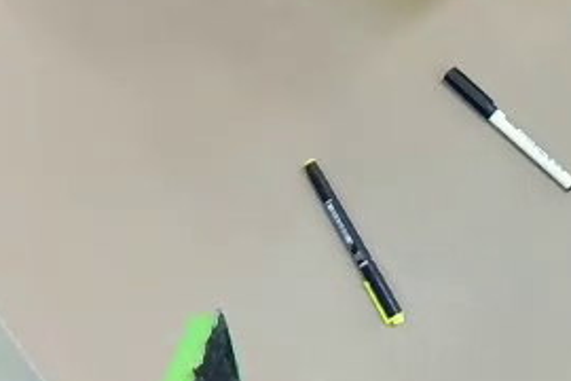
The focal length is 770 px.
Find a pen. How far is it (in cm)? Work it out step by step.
Pixel: (356, 242)
Opposite edges: (306, 163), (399, 325)
Span in pixels = sqrt((399 - 306)^2 + (325 - 163)^2) = 187 px
Real span: about 13.4 cm
Depth = focal length * real span / span in pixels = 770 * 13.4 / 187 = 55.2 cm
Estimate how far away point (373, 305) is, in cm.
52.2
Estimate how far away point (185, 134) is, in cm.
54.9
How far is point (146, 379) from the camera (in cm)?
46.2
